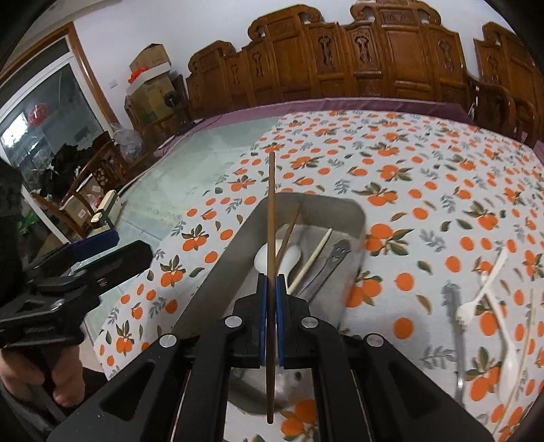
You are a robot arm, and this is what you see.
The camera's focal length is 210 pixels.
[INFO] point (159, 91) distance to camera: 1.39 m
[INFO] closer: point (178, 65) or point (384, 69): point (384, 69)
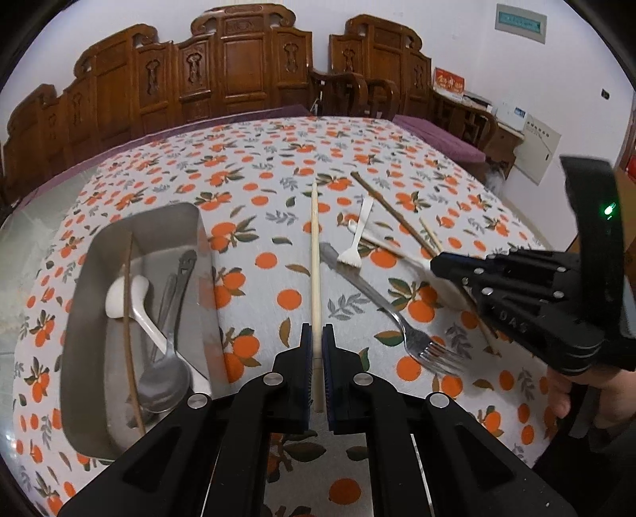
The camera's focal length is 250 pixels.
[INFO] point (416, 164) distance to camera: 0.43 m
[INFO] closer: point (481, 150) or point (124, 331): point (124, 331)
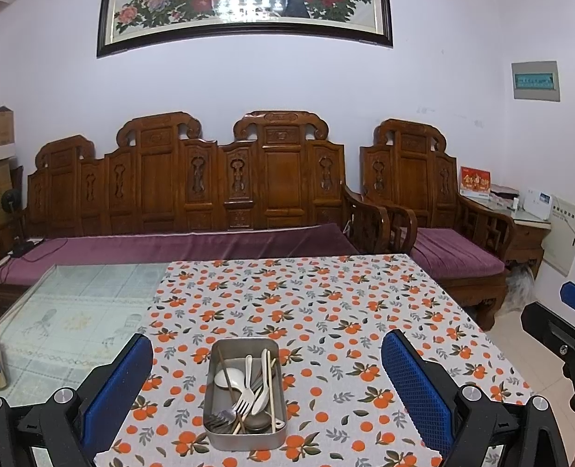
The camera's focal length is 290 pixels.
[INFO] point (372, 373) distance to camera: 0.49 m
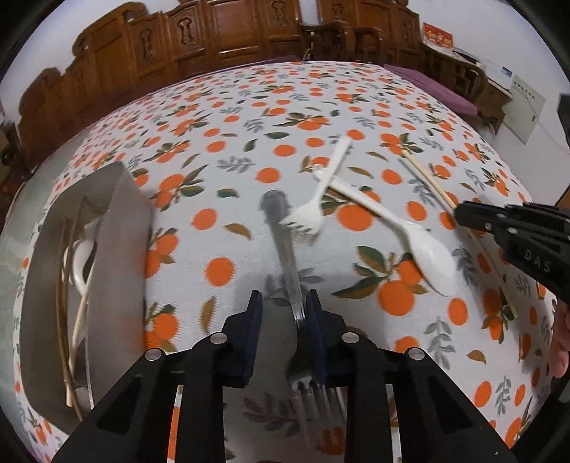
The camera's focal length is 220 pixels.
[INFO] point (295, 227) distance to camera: 0.16 m
